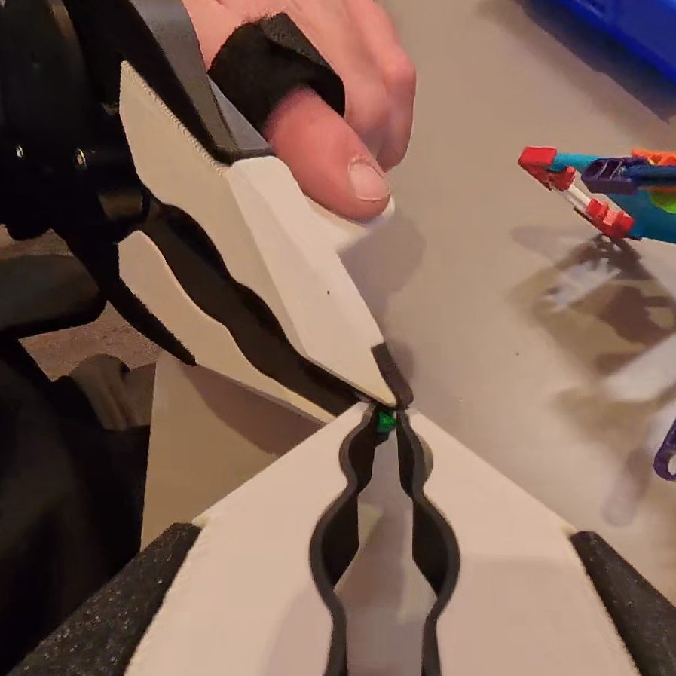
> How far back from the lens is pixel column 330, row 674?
I'd say 6.5cm.
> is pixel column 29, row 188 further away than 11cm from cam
Yep.
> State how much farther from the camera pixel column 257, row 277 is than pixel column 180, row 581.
7.2cm more distance.
